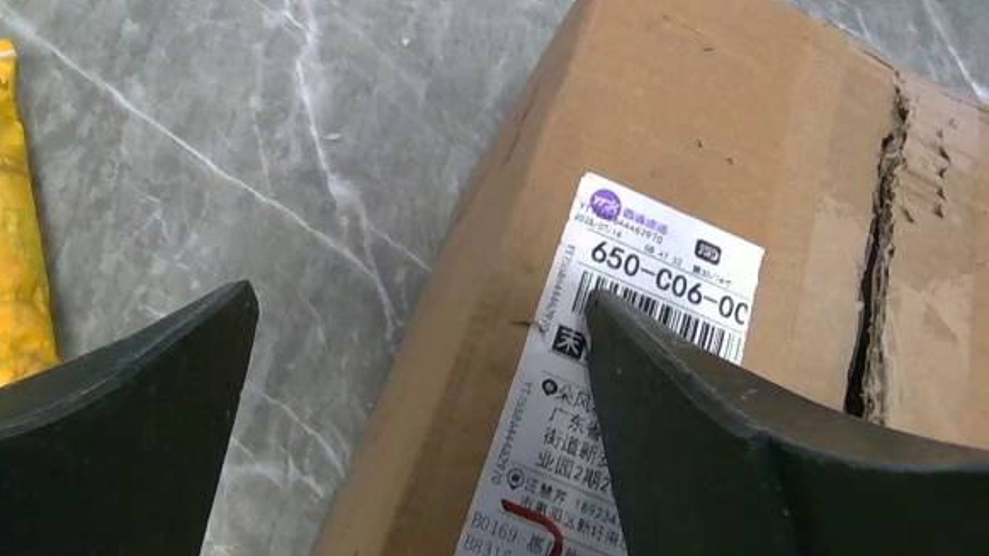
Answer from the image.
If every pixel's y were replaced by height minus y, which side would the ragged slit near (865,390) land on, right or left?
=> right
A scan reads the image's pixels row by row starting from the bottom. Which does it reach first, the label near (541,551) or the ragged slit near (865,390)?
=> the label
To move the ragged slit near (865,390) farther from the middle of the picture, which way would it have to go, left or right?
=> right
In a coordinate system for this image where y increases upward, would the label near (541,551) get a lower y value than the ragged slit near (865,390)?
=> yes
